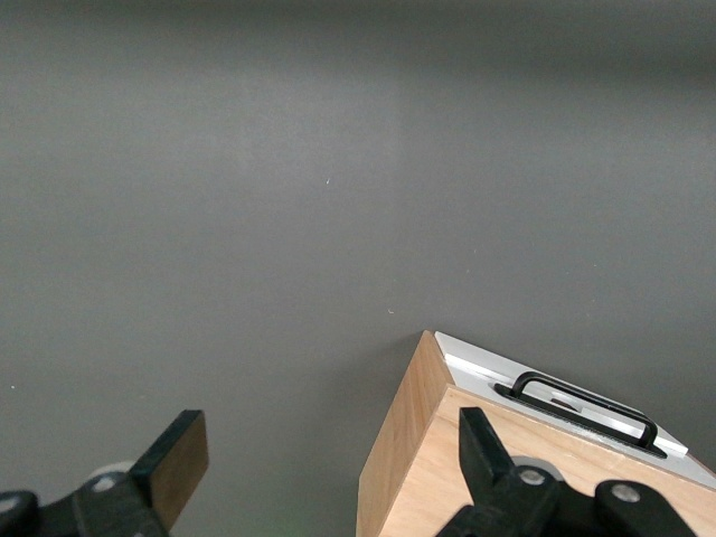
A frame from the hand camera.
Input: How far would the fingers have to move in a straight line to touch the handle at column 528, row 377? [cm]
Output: about 36.8 centimetres
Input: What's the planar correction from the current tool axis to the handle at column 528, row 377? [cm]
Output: right: 19.3 centimetres / down: 7.9 centimetres
